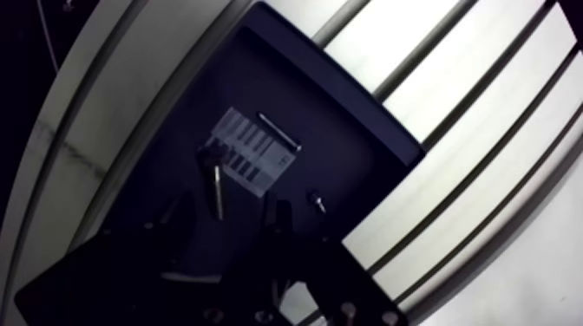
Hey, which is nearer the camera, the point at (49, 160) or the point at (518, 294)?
the point at (49, 160)
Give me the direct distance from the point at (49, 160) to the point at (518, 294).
45.0 centimeters
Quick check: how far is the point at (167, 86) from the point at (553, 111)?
29.2 centimeters
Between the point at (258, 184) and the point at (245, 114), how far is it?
4.5 centimeters
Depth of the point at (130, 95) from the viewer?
18.7 centimeters
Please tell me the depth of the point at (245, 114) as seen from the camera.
18.9 centimeters
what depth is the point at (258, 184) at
20.7 centimeters
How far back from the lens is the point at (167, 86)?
19.0 centimeters
